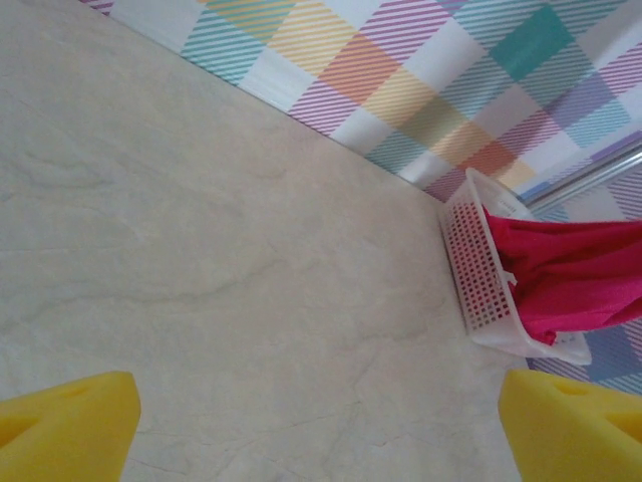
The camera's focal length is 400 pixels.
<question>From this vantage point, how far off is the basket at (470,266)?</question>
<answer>roughly 67.8 cm</answer>
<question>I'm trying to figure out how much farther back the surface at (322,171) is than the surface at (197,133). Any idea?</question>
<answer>roughly 13.6 cm</answer>
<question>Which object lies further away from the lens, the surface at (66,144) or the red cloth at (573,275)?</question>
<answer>the red cloth at (573,275)</answer>
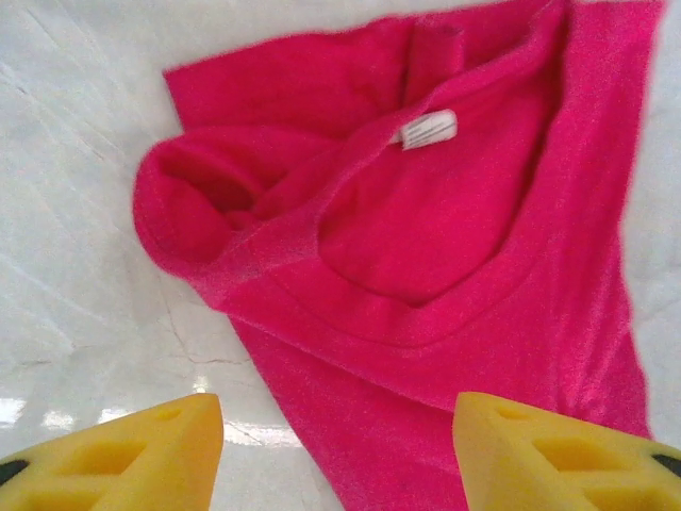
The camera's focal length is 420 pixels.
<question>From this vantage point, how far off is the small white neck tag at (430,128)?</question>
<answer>roughly 18.3 cm</answer>
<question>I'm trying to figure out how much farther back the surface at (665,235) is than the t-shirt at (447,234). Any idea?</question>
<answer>roughly 11.1 cm</answer>
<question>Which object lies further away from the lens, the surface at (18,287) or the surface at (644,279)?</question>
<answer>the surface at (644,279)</answer>
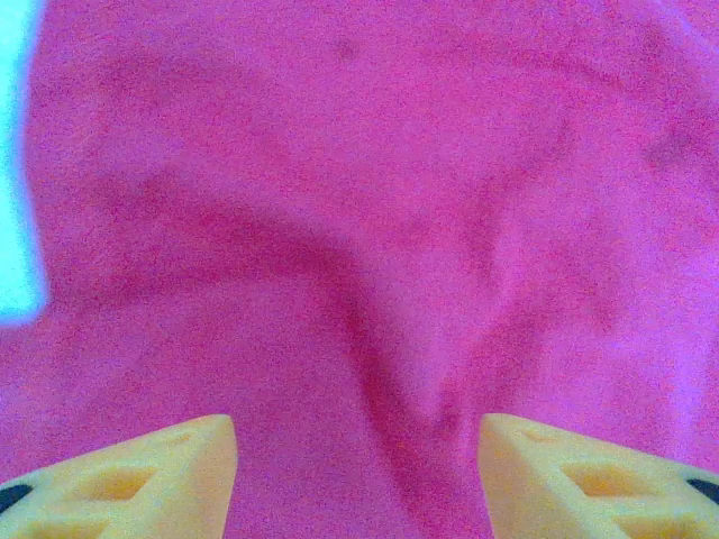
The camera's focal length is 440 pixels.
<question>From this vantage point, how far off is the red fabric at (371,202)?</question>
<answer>roughly 14.2 cm</answer>
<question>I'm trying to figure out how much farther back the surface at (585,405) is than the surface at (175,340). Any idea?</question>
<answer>roughly 3.8 cm</answer>
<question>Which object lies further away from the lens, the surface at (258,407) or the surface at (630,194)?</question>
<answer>the surface at (630,194)</answer>
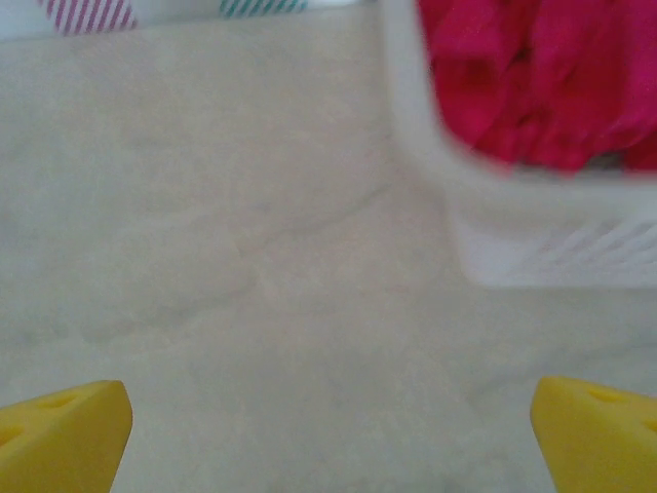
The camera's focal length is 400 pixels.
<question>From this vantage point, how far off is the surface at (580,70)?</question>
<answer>roughly 18.2 cm</answer>
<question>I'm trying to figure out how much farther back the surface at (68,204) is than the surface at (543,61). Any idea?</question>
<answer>roughly 7.9 cm</answer>
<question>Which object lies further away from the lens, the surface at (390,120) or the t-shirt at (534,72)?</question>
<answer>the surface at (390,120)</answer>
